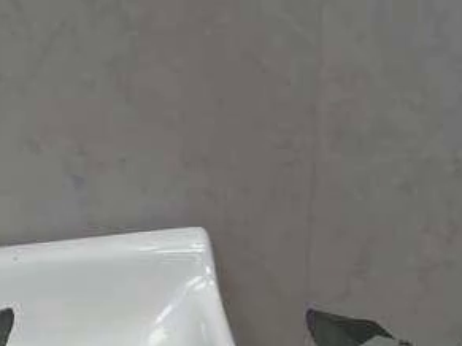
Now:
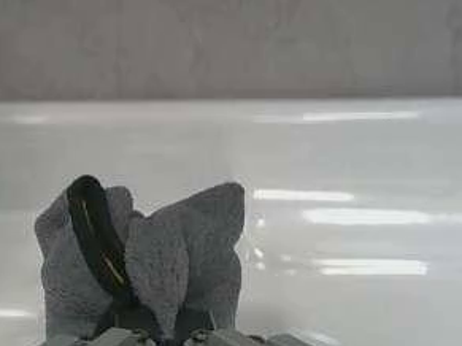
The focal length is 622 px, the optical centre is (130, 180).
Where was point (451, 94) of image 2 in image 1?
[92, 232]
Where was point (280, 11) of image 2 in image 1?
out of view
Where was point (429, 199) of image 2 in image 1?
[71, 336]
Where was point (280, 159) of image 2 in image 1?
out of view
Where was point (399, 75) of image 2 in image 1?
[37, 220]
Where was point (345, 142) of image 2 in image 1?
out of view
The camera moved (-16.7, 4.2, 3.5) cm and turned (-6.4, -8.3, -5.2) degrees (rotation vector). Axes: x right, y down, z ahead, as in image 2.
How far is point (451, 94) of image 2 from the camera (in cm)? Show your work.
In image 1: (92, 232)
Lens distortion: small
Without the rotation = (92, 232) rotated by (6.4, 8.3, 5.2) degrees = (181, 163)
Disparity in x = 181 - 451 = -270 px
Pixels from centre = 181 - 130 = 51 px
Depth = (focal length · move right - pixels from centre · move ahead) / disparity = (622 · (-16.7) - 51 · 3.5) / (-270) = (-10387.4 - 178.5) / (-270) = -10565.9 / (-270) = 39.1 cm
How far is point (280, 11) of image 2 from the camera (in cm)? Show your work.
In image 1: out of view, so can't triangulate
Depth by eye ≈ 36.2 cm
